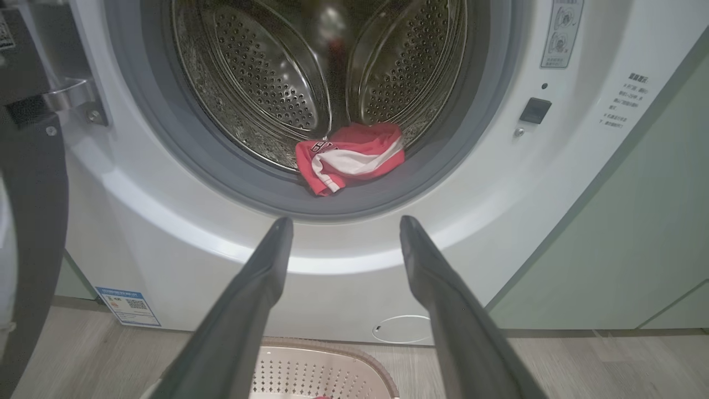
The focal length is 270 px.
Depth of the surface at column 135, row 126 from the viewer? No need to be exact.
26 cm
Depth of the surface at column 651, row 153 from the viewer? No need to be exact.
29 cm
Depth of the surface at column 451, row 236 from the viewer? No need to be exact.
35 cm
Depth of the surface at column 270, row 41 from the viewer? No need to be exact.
51 cm
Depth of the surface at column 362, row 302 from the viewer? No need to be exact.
44 cm
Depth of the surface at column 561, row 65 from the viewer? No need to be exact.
24 cm
